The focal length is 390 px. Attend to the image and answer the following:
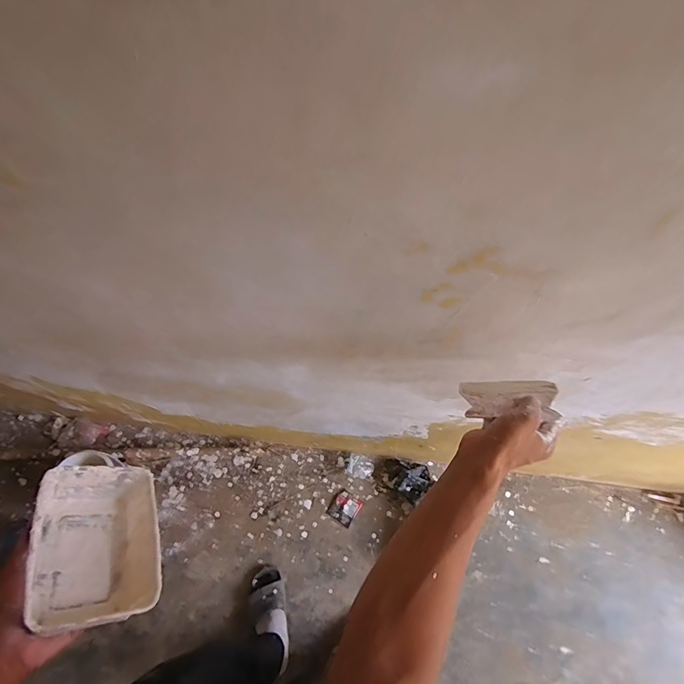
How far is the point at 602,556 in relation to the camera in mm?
1233

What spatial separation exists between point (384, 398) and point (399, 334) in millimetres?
267

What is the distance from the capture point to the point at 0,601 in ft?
1.25

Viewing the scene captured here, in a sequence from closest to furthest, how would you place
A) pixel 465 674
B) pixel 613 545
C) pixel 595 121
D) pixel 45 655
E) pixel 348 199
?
pixel 595 121, pixel 348 199, pixel 45 655, pixel 465 674, pixel 613 545

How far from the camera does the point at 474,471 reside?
0.43m

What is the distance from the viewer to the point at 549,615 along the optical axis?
1165mm

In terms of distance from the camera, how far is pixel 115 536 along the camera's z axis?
49.7cm

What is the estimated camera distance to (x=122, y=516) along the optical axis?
0.51 m

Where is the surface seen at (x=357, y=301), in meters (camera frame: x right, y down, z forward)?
(0.020, -0.051, 0.495)

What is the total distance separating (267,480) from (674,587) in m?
1.32

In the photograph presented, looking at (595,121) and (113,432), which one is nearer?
(595,121)

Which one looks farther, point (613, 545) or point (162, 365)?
point (613, 545)

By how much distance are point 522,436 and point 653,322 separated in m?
0.21

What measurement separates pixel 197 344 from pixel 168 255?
0.24 meters

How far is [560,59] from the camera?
232 mm

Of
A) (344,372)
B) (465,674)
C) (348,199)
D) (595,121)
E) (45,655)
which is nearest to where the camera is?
(595,121)

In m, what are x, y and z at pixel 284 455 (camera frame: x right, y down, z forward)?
(-0.197, 0.386, 1.338)

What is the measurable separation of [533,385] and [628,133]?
1.115 feet

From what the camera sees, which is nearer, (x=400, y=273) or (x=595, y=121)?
(x=595, y=121)

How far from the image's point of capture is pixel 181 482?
129.2 cm

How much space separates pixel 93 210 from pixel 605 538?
1.67 meters

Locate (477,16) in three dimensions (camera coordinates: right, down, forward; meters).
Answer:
(0.075, -0.180, 0.217)

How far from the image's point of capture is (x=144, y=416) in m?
1.22
